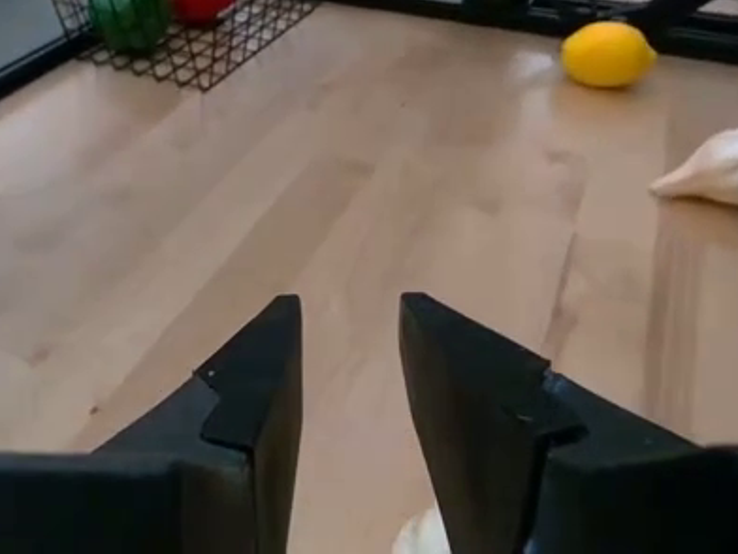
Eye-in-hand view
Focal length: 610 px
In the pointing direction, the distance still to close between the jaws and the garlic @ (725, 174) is 27.5cm.
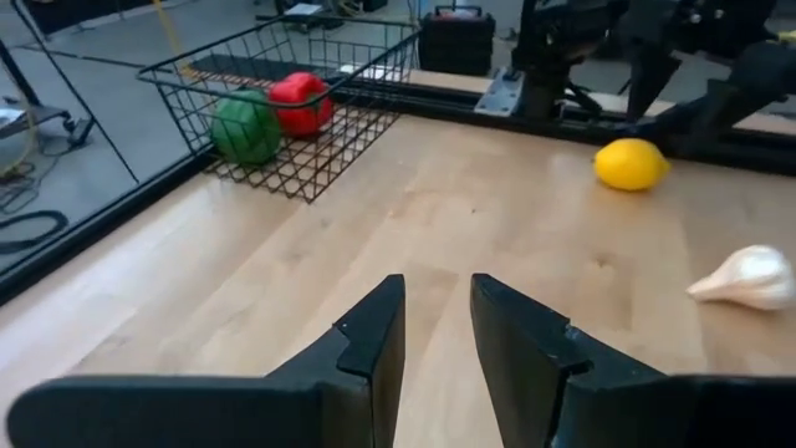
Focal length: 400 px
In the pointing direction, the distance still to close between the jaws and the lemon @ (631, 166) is 32.0cm.
